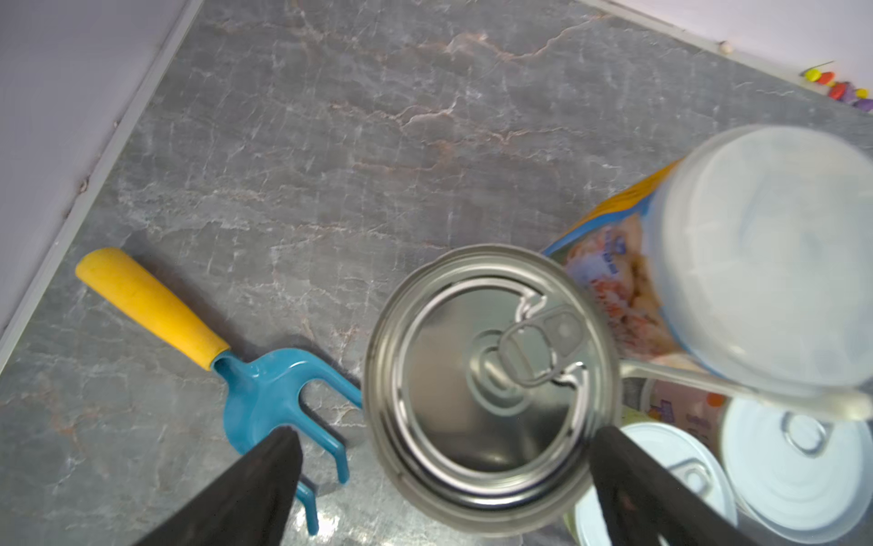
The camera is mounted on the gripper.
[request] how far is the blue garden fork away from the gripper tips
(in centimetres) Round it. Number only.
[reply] 15
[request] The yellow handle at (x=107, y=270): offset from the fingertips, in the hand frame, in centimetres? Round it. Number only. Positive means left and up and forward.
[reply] (+21, +0, +11)
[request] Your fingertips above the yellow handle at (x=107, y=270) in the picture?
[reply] no
